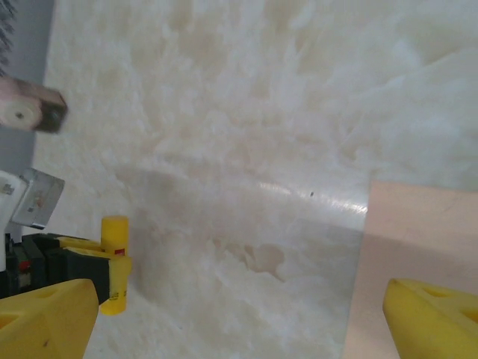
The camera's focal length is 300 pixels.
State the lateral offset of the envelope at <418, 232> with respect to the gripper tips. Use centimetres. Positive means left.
-11.4

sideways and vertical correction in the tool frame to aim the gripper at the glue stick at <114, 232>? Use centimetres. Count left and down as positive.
[+11.9, +9.2]

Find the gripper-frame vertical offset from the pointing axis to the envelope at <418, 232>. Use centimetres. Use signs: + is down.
+3.7

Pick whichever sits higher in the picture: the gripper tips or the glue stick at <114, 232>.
the glue stick at <114, 232>

